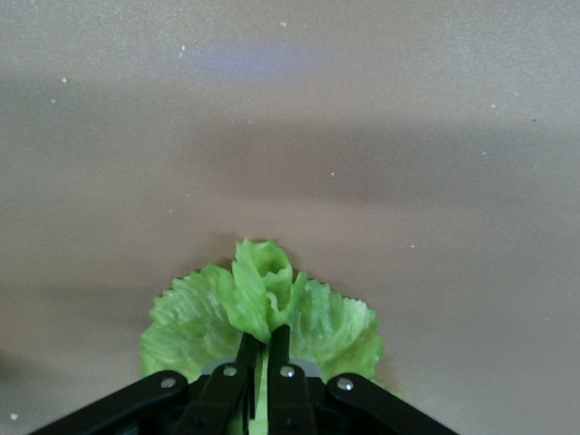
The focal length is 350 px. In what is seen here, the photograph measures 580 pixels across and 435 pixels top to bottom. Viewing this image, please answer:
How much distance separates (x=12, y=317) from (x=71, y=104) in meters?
0.105

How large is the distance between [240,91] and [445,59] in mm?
76

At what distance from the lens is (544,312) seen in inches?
6.69

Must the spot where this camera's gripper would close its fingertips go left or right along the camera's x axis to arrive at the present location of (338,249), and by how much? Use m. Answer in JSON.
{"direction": "right", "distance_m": 0.031}

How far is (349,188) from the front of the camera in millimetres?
144

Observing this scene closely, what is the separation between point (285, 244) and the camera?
0.152m

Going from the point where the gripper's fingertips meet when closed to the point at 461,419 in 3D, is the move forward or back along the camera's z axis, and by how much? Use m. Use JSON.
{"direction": "forward", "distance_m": 0.030}

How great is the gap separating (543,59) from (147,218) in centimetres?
16.5

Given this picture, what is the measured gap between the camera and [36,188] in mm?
139

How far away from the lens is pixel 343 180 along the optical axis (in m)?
0.143

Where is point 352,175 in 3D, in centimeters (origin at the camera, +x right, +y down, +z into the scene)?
(2.5, -1.8, 14.2)

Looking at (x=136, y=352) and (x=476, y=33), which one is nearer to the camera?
(x=476, y=33)

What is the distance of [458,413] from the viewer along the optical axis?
0.631 feet

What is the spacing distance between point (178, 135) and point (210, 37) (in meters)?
0.037

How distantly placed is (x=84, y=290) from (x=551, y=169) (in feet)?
0.683

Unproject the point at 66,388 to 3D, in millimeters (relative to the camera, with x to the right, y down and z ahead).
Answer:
(-115, 86, 177)

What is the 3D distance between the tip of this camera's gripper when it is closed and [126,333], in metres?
0.068

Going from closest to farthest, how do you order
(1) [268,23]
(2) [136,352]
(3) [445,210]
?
(1) [268,23]
(3) [445,210]
(2) [136,352]

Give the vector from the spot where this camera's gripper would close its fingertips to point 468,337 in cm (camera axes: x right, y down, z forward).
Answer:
(9.9, -0.1, 1.0)

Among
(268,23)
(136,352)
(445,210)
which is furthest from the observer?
(136,352)

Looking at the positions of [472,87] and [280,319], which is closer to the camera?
[472,87]

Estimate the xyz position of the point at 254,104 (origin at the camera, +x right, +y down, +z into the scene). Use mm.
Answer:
(-14, -43, 131)

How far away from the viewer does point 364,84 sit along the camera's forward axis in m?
0.130

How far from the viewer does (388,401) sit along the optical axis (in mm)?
101

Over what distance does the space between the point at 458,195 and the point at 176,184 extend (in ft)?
0.382

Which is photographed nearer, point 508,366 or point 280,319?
point 280,319

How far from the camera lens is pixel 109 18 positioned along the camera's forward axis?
0.391 ft
